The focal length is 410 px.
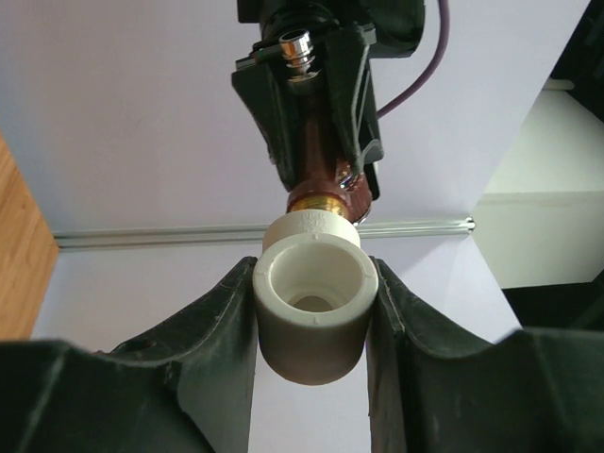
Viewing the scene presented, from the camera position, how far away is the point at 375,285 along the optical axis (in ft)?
0.38

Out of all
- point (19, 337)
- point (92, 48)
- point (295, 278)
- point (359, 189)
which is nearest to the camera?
point (295, 278)

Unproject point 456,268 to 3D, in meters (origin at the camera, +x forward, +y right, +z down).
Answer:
(0.930, 0.359, 0.097)

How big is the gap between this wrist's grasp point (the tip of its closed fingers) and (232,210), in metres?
0.74

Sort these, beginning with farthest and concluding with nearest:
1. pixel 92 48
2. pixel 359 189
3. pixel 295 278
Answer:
pixel 92 48 → pixel 359 189 → pixel 295 278

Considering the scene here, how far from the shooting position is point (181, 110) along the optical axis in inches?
27.24

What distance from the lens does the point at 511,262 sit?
5.343 feet

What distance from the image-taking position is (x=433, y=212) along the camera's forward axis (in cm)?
96.9

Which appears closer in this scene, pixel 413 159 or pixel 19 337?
pixel 19 337

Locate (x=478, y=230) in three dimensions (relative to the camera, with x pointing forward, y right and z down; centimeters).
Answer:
(142.9, 63.0, 1.5)

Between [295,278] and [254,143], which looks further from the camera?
[254,143]

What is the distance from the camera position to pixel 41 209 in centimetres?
79.0

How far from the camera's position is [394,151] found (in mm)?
811

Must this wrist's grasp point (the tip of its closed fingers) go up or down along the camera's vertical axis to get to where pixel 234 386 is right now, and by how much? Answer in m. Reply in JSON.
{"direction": "down", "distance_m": 0.022}

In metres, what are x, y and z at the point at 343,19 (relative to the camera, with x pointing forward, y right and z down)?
(0.284, 0.029, -0.146)

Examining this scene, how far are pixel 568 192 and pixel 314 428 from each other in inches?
48.04

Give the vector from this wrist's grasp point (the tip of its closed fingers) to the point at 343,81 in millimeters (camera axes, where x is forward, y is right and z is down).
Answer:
(42, 22, -86)

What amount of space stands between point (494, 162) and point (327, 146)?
0.81m

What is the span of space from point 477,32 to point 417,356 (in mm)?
726

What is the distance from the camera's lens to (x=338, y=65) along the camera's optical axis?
19.8cm

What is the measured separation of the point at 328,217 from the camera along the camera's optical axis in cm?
13.9

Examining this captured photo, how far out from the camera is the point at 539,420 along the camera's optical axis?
0.03m

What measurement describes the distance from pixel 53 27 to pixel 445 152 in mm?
711

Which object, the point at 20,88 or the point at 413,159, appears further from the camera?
the point at 413,159

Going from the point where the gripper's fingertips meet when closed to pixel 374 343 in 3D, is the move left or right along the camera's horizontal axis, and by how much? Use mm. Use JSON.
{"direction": "right", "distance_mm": 24}

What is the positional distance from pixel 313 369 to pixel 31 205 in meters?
0.76

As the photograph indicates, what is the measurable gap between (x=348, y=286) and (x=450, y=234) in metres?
0.94
